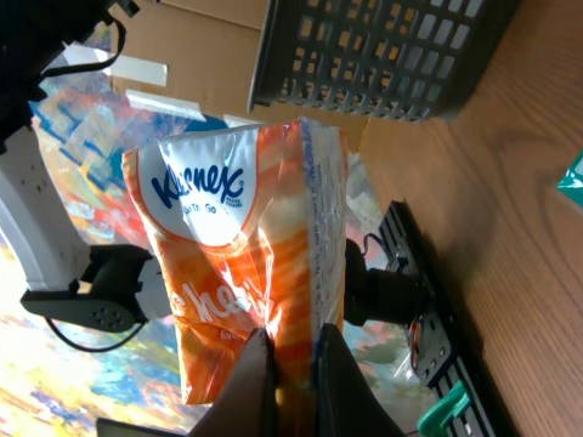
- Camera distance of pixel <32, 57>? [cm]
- 30.2cm.
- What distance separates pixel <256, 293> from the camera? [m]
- 0.091m.
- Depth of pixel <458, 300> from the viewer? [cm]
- 44.8cm.
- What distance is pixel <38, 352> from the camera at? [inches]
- 53.6in.
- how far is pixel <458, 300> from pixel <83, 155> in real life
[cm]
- 93.1cm.
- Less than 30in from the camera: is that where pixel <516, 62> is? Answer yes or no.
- Yes.
